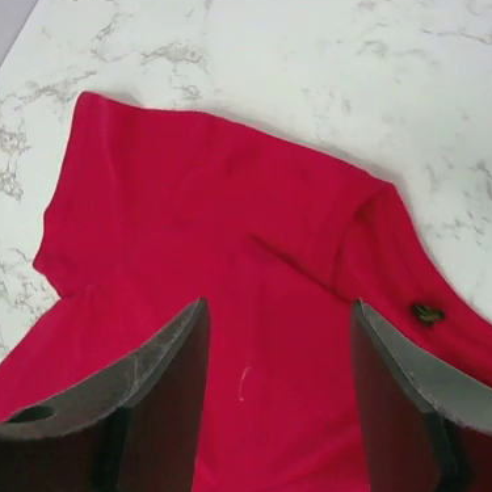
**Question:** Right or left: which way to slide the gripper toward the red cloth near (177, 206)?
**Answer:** left

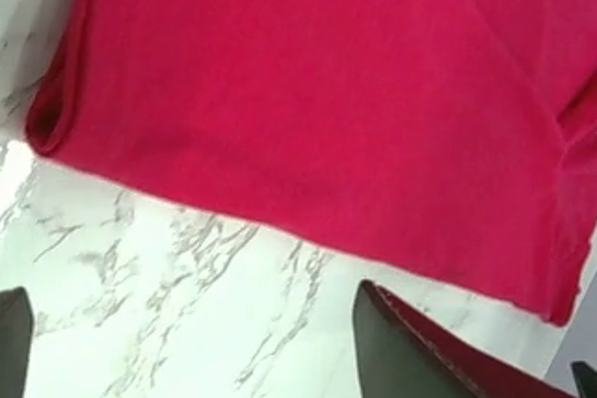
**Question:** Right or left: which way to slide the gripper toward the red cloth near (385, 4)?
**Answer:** right

